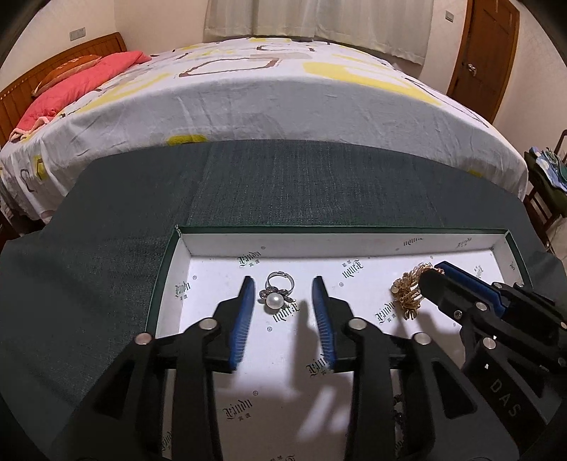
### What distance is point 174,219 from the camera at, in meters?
That's 0.190m.

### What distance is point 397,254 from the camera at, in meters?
That's 0.162m.

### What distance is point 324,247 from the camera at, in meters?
That's 0.152m.

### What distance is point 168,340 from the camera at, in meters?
That's 0.068m.

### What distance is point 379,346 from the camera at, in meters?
That's 0.062m.

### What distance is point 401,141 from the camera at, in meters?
That's 0.297m.

